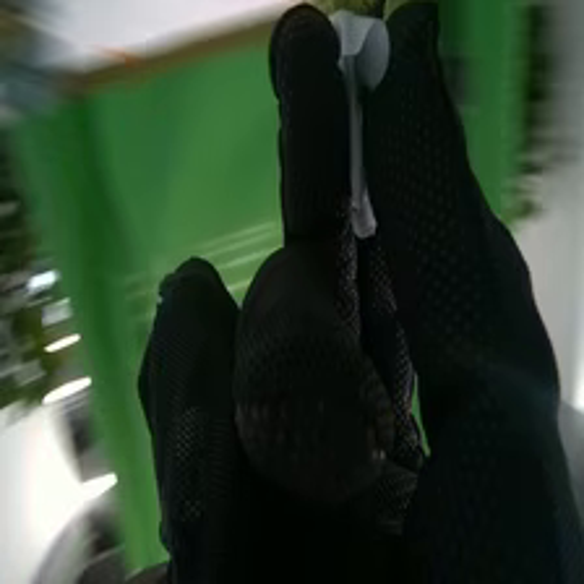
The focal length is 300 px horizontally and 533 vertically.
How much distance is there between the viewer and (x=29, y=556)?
8.318 ft

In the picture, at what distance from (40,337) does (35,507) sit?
951 millimetres

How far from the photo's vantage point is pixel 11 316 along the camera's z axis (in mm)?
2186

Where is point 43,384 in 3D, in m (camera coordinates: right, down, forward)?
(-2.026, 0.429, 2.347)

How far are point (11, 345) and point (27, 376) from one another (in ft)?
0.56

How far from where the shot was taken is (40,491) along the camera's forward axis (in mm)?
2657

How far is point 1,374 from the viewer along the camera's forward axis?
84.31 inches

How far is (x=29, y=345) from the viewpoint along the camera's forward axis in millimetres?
2288

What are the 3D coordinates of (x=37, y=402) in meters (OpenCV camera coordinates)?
(-2.039, 0.504, 2.315)

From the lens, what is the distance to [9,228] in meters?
2.16

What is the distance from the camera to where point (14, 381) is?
220.1cm

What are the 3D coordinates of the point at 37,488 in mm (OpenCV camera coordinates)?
(-2321, 1011, 2638)

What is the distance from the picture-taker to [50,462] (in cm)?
278.1

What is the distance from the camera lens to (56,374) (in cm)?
242.2
